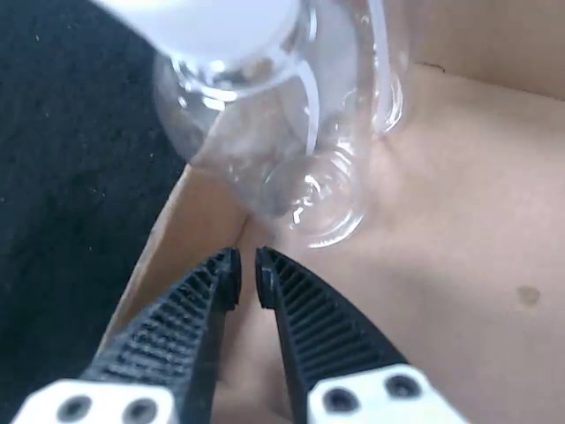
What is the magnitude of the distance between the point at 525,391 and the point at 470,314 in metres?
0.026

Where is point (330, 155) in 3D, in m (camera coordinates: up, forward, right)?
(0.020, 0.143, 0.014)

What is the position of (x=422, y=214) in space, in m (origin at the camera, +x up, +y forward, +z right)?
(-0.001, 0.135, 0.044)

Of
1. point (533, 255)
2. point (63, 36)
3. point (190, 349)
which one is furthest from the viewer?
point (63, 36)

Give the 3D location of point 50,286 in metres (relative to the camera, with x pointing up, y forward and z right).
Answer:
(-0.029, 0.154, -0.093)

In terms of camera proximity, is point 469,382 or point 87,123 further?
point 87,123

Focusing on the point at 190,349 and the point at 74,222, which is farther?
the point at 74,222

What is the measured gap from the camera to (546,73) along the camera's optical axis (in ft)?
0.411

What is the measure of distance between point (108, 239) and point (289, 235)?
0.234 ft

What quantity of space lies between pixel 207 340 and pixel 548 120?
0.128m

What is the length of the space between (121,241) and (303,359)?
96mm

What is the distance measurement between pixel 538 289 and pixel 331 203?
0.070 meters

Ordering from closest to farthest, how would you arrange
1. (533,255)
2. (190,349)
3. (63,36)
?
1. (190,349)
2. (533,255)
3. (63,36)

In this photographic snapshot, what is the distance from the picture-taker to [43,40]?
180 millimetres

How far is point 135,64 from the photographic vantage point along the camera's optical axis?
0.169 m

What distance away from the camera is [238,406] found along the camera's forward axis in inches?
5.15

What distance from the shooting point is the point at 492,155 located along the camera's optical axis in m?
0.134

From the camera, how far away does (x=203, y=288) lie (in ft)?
0.359

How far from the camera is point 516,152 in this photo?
0.133m

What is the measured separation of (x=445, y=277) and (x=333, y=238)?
38 millimetres

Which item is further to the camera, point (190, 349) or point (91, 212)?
point (91, 212)

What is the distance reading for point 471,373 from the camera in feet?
0.401

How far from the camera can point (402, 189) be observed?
137 millimetres
